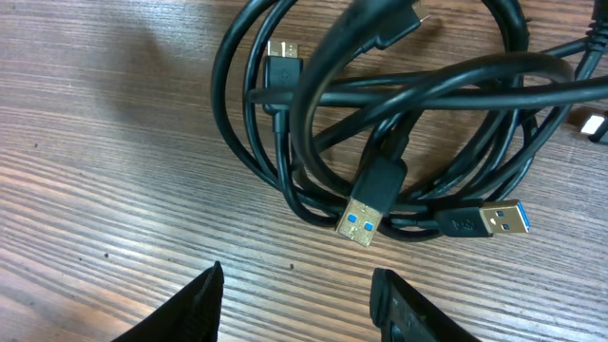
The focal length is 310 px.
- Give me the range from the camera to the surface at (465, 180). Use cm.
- approximately 16.5 cm
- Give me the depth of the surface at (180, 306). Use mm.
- approximately 67 mm
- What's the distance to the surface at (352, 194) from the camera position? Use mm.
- approximately 101 mm
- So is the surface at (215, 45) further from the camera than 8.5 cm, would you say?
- yes
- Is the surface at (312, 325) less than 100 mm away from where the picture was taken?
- no
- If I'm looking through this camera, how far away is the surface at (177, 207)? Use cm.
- approximately 21.5 cm
